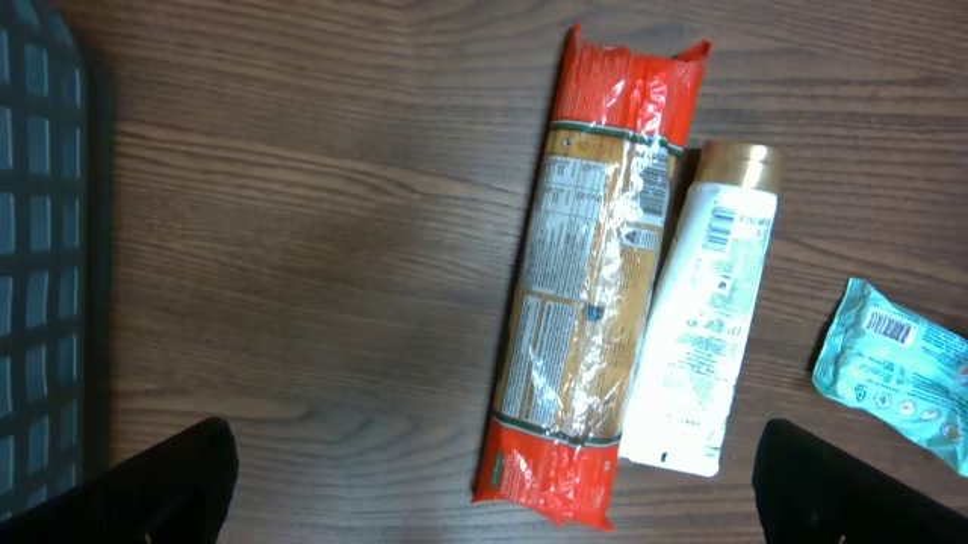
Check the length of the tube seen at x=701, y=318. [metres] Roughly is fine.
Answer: The physical length of the tube seen at x=701, y=318 comes to roughly 0.21 metres.
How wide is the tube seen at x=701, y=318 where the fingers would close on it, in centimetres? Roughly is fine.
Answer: The tube seen at x=701, y=318 has a width of 6 centimetres.
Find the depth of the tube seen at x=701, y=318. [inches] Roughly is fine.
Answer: Measured from the camera, the tube seen at x=701, y=318 is 12 inches away.
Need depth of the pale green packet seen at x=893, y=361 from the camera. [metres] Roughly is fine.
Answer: Looking through the camera, the pale green packet seen at x=893, y=361 is about 0.32 metres away.
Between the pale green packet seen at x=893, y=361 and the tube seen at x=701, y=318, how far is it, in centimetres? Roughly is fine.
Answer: In the real scene, the tube seen at x=701, y=318 and the pale green packet seen at x=893, y=361 are separated by 14 centimetres, point to point.
